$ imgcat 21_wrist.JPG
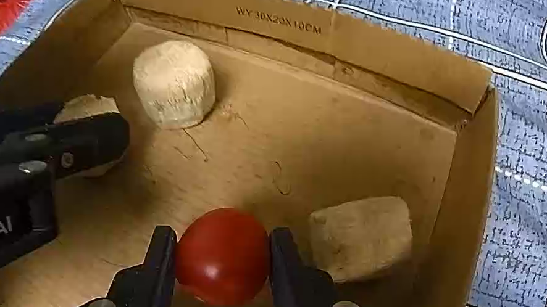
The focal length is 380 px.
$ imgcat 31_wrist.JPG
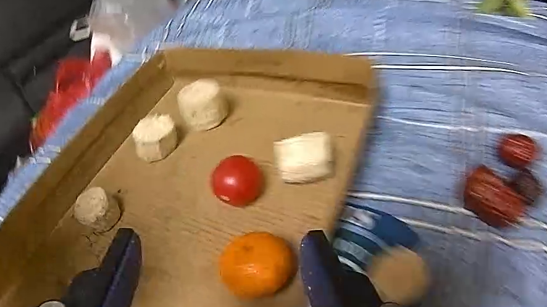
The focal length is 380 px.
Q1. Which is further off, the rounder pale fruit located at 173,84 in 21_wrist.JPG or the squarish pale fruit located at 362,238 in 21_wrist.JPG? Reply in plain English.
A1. Comparing how far the rounder pale fruit located at 173,84 in 21_wrist.JPG and the squarish pale fruit located at 362,238 in 21_wrist.JPG are from the camera, the farther is the rounder pale fruit.

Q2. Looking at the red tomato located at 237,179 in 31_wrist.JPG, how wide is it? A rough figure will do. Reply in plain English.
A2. Side to side, the width of the red tomato located at 237,179 in 31_wrist.JPG is about 3 cm.

